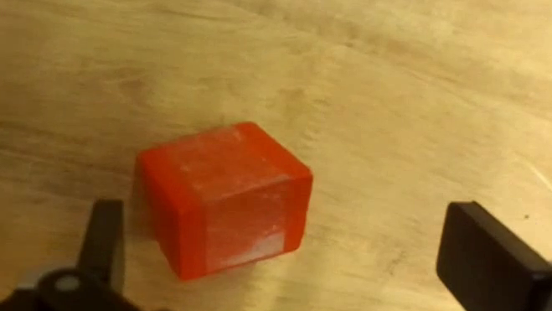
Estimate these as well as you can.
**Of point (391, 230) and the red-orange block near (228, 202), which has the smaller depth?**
the red-orange block near (228, 202)

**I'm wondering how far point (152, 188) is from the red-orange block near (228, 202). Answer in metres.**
about 0.027 m

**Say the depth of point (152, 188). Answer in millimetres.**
about 177 mm

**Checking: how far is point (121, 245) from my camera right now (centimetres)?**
about 14.4 cm

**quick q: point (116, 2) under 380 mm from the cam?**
yep

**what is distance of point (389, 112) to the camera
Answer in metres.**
about 0.226 m

